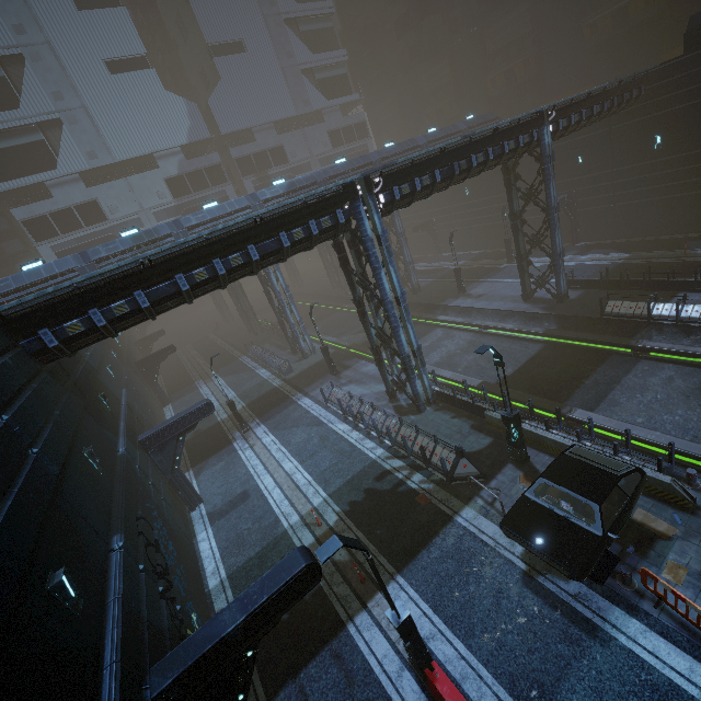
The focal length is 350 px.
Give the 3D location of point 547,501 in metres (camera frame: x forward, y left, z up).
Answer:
(10.30, -5.78, -4.42)

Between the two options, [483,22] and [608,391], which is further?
[483,22]

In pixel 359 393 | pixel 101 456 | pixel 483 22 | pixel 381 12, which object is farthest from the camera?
pixel 381 12

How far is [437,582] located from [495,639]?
2123 millimetres

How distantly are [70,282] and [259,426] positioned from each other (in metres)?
15.9

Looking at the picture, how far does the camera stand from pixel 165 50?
60781 mm

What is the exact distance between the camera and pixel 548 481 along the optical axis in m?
10.3

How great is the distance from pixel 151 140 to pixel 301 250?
42.5m

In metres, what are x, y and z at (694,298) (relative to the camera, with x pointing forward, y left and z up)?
(19.73, -19.40, 2.93)

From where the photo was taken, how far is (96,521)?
8.84 metres

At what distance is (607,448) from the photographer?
1262 centimetres

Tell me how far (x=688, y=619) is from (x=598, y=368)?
13187 mm

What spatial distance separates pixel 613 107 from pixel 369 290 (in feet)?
73.9

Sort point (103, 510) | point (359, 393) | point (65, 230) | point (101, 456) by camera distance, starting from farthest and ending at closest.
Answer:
point (65, 230) → point (359, 393) → point (101, 456) → point (103, 510)

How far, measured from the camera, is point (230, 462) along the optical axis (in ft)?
69.5

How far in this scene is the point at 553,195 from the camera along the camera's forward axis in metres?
21.9

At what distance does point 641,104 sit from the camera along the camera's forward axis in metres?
26.0

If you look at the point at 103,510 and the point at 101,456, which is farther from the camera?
the point at 101,456

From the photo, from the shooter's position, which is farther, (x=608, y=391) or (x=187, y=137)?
(x=187, y=137)

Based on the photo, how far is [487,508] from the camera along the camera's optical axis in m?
12.8

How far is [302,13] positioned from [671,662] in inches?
2779

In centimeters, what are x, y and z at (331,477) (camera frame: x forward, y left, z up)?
(1711, 94, -618)

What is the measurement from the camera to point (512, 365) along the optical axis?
22.0 metres
